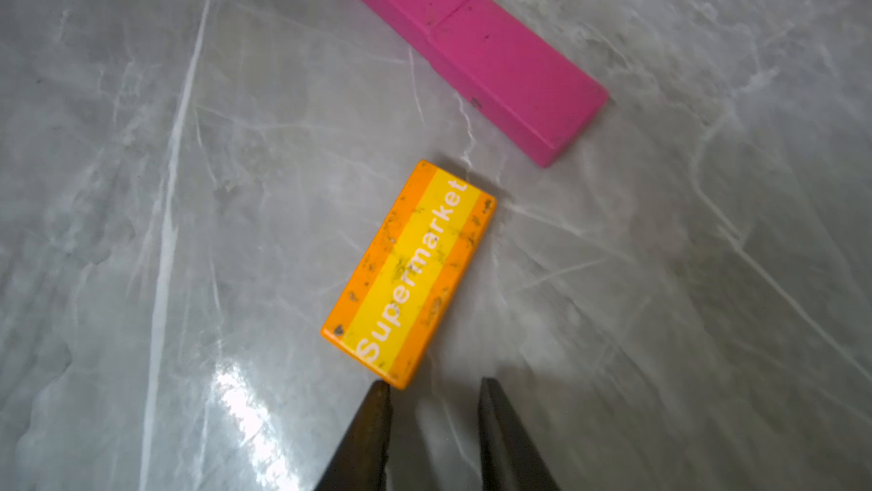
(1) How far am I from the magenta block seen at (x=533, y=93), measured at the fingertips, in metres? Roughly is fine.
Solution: Something like 0.09 m.
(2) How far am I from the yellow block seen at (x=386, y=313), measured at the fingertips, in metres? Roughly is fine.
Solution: Something like 0.03 m.
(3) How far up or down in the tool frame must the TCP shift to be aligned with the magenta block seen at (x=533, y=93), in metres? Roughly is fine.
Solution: Move the gripper 0.07 m up.
